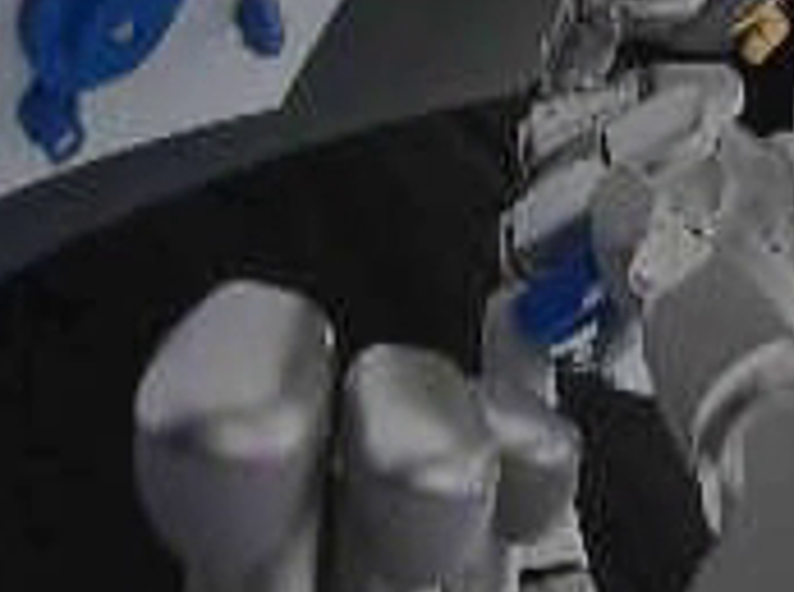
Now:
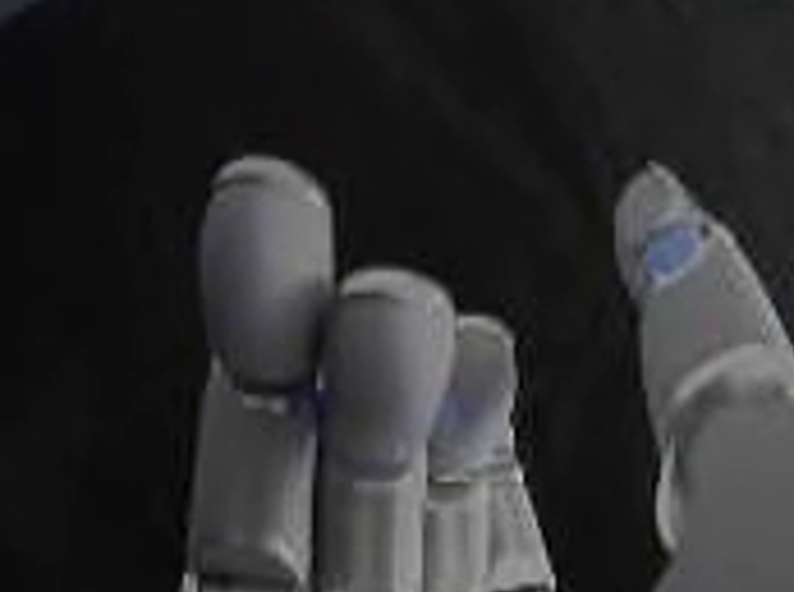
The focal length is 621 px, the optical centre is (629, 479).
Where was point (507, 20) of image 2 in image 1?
[395, 269]
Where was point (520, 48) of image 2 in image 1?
[410, 297]
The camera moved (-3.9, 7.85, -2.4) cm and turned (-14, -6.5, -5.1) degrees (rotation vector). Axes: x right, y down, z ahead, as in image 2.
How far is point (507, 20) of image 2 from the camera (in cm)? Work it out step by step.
Match in image 1: (395, 269)
Lens distortion: too large to triangulate
Depth ≈ 91.9 cm
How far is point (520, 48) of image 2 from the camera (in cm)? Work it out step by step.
Match in image 1: (410, 297)
Lens distortion: too large to triangulate
Depth ≈ 93.6 cm
